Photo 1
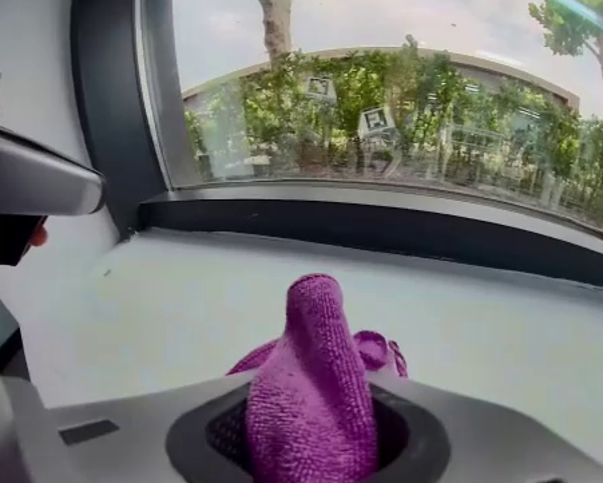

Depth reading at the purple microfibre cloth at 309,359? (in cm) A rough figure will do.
7
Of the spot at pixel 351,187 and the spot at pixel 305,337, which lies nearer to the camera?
spot at pixel 305,337
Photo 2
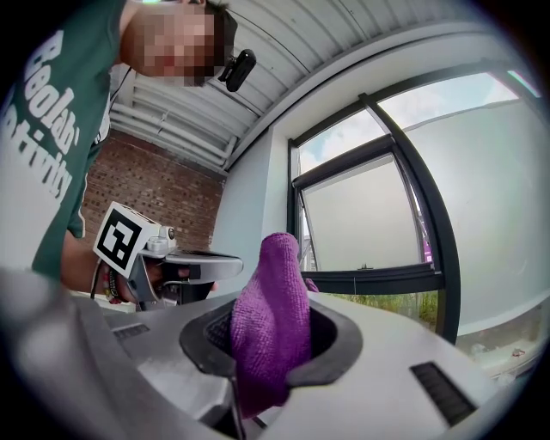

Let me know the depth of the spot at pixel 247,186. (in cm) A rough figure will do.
117
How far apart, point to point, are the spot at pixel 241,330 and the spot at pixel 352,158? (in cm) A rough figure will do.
101
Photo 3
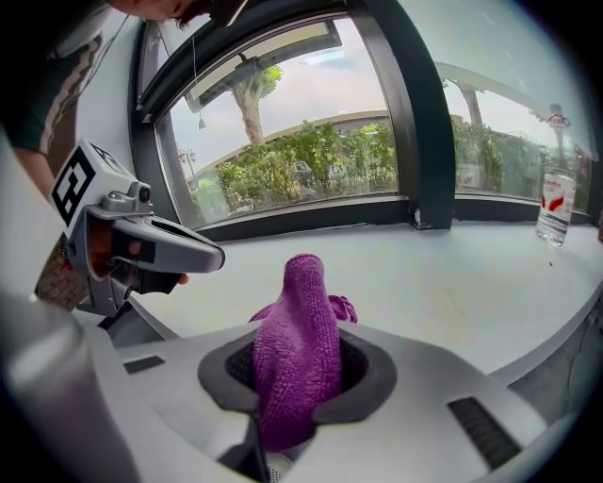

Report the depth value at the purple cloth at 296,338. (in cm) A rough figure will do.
6
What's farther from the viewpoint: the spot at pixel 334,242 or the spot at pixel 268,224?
spot at pixel 268,224
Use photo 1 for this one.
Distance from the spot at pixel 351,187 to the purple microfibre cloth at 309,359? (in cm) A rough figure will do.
22
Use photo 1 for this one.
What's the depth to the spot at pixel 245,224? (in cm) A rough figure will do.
26
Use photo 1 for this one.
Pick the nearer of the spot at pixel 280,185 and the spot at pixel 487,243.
spot at pixel 487,243
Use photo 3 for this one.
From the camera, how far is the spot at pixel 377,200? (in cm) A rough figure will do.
28
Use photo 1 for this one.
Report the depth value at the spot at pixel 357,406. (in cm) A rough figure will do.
5
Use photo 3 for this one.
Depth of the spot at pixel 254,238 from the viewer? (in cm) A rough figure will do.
38
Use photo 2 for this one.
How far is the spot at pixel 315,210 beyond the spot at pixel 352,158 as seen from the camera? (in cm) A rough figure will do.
33
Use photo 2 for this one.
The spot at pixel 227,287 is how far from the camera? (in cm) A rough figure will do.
95
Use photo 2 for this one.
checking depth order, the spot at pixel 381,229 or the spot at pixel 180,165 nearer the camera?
spot at pixel 381,229
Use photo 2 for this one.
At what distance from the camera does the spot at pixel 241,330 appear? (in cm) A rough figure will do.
6
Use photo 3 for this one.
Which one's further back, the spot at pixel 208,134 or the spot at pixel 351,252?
spot at pixel 208,134
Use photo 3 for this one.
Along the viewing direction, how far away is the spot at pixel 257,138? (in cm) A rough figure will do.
35
